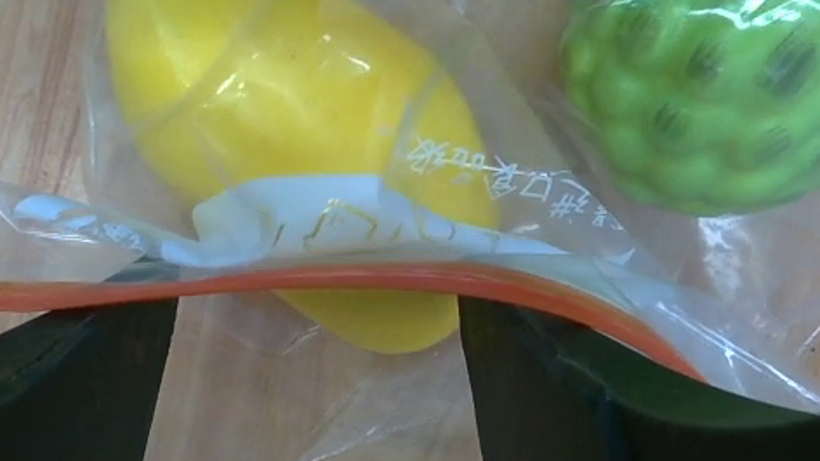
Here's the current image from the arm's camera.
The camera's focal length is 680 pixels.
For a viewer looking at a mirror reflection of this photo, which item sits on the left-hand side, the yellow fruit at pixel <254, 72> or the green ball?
the green ball
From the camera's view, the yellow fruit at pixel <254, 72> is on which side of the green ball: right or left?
left
